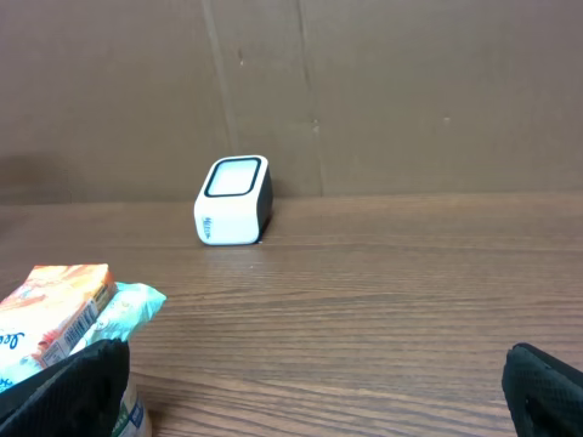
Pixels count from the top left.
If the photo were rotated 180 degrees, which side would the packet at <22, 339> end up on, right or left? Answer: right
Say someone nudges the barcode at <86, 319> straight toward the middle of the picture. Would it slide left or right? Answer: right
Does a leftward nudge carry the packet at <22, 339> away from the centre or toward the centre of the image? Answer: away from the centre
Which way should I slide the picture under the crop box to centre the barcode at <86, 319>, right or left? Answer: right
